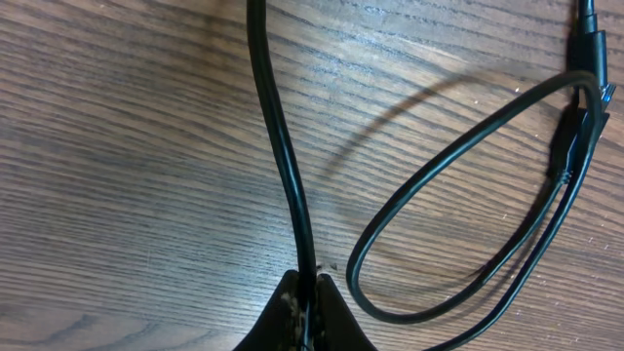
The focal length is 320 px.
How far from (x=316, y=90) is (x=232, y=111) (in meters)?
0.04

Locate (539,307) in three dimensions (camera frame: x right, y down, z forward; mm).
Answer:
(138, 80, 191)

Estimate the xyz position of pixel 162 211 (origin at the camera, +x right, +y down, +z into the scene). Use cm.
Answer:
(-6.8, 1.6, 14.2)

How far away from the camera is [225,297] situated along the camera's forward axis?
0.531 ft

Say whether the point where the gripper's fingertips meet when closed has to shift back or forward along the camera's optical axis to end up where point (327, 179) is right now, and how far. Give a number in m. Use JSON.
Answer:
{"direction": "forward", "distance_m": 0.051}

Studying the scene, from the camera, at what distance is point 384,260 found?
16.5 centimetres

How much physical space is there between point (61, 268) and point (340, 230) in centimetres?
13.2

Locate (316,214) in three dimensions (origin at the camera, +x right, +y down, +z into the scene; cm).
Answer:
(0.2, 1.8, 15.2)

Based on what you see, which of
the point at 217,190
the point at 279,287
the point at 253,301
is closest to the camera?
the point at 279,287

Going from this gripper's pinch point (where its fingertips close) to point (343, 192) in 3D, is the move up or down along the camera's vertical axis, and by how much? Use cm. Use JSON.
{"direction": "up", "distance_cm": 2.6}

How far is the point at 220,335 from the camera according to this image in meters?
0.17

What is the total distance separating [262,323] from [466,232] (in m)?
0.14

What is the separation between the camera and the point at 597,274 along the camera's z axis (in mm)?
187

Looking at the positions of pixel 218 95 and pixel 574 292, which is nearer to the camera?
pixel 218 95

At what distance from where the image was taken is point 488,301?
0.18 metres

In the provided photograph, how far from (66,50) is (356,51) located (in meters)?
0.11

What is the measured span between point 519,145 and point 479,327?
110 millimetres

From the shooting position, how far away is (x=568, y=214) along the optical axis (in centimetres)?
16.9

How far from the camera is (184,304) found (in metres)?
0.16

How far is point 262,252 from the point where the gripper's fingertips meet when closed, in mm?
65

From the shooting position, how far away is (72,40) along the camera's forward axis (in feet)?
0.38

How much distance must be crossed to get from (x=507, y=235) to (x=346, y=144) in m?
0.10

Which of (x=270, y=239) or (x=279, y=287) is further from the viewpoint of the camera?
(x=270, y=239)

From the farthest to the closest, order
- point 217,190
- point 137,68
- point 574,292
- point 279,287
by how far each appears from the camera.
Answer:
1. point 574,292
2. point 217,190
3. point 137,68
4. point 279,287

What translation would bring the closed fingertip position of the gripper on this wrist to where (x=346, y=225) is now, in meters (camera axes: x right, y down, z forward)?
(0.017, -0.009, 0.061)

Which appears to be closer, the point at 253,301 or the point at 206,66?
the point at 206,66

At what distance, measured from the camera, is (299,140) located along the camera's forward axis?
13.9 cm
